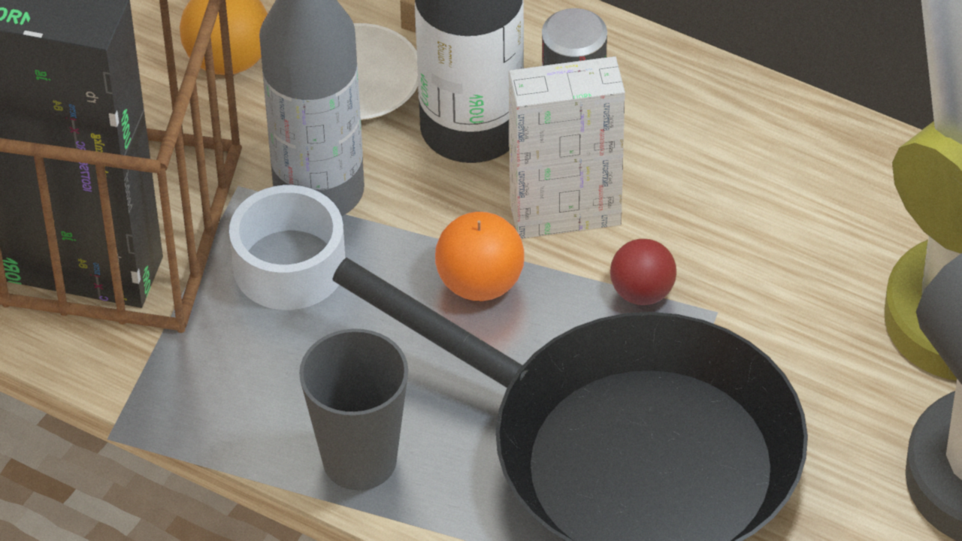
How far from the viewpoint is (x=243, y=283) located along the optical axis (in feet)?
9.520

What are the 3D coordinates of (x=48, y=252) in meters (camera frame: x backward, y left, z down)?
(-2.876, 0.346, -0.015)

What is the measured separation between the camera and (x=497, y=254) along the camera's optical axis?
2.858 metres

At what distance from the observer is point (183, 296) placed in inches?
114.08

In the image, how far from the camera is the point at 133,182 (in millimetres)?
2806

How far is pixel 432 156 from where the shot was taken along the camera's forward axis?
3002 millimetres

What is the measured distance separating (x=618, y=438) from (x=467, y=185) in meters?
0.290

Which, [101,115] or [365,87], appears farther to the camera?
[365,87]

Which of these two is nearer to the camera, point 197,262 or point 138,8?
point 197,262

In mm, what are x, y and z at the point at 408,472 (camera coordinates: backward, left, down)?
(-2797, 56, 157)

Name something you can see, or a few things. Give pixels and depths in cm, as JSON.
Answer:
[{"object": "ball", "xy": [643, 271], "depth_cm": 285.9}, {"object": "cup", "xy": [355, 404], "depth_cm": 279.7}]

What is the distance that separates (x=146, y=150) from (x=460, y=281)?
27.0 cm

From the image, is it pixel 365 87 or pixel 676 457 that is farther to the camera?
pixel 365 87

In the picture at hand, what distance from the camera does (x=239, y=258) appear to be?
287.9 centimetres

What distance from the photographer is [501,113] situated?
2.961m

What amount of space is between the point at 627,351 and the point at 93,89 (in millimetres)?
476

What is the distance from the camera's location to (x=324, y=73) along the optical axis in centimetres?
282.2

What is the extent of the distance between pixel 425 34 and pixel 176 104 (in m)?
0.240
